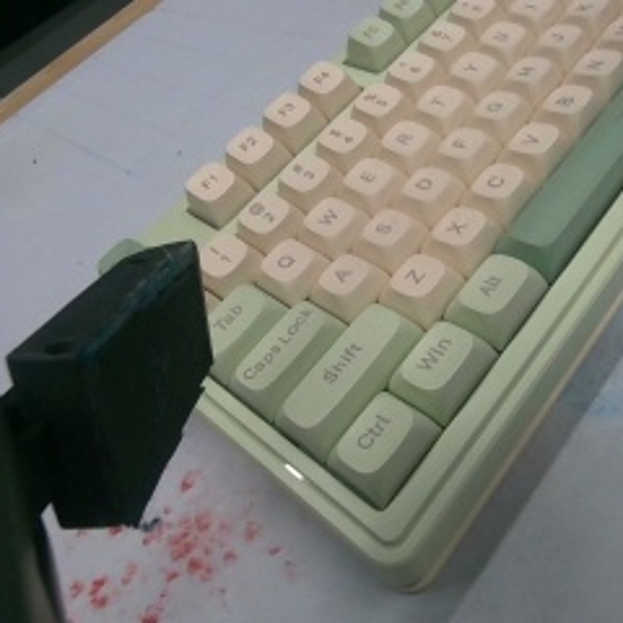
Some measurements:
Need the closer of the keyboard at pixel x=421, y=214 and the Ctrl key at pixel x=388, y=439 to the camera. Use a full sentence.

Of the keyboard at pixel x=421, y=214 and the Ctrl key at pixel x=388, y=439, nearest the camera position is the Ctrl key.

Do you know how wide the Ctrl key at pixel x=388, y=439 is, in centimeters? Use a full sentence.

A grasp on the Ctrl key at pixel x=388, y=439 requires a jaw opening of about 2.2 cm.

